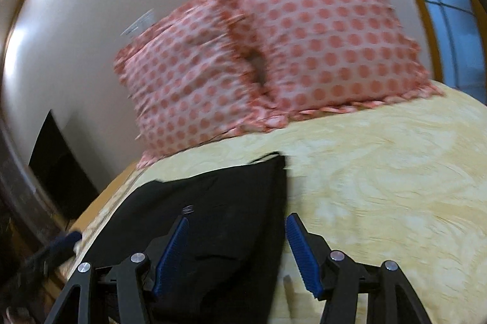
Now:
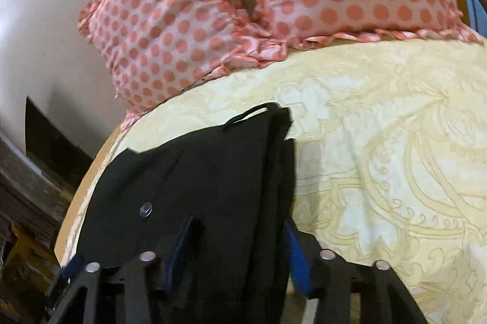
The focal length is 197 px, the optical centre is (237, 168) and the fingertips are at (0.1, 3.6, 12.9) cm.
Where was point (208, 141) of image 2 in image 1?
[229, 175]
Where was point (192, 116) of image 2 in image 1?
[212, 162]
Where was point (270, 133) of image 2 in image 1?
[275, 172]
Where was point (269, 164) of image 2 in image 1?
[273, 194]
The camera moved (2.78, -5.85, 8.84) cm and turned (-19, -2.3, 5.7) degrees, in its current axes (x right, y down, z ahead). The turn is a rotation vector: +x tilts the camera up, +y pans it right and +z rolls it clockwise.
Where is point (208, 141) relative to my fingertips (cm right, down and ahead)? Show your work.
In image 1: (229, 175)
Lens distortion: small
Corrected for the turn = (229, 175) rotated by (19, 2.3, -5.7) degrees = (234, 108)
Shift in y = 108 − 141 = -33 px
Pixels from centre = 108 − 168 = -60 px
Depth = (focal length × move down − pixels from centre × move ahead) ÷ shift = (197 × (-5.85) − (-60) × 8.84) ÷ (-33) = (-1152.45 − (-530.4)) ÷ (-33) = -622.05 ÷ (-33) = 18.8 cm
Right of the camera = (x − centre x) × depth ÷ focal length = (208 − 237) × 18.8 ÷ 197 = -2.8 cm
Down from the camera = (y − centre y) × depth ÷ focal length = (141 − 168) × 18.8 ÷ 197 = -2.6 cm
Offset = (right, down, depth) − fingertips = (-2.8, -2.6, 18.8) − (0.1, 3.6, 12.9) = (-2.9, -6.2, 5.9) cm
Is that point where the fingertips would close? no
